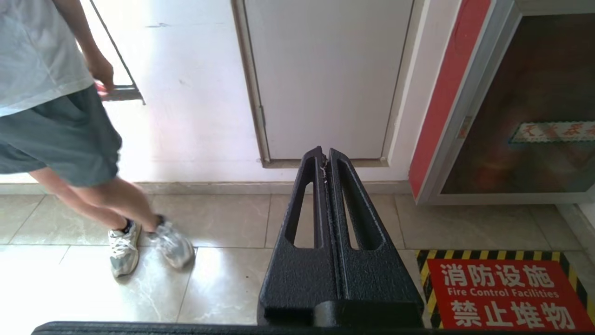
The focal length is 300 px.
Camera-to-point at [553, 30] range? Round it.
Depth: 73 cm.
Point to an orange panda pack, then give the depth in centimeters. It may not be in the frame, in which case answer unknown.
unknown
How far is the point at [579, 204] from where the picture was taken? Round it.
120 cm, roughly.
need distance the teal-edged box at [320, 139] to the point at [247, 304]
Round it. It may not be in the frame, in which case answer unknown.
unknown
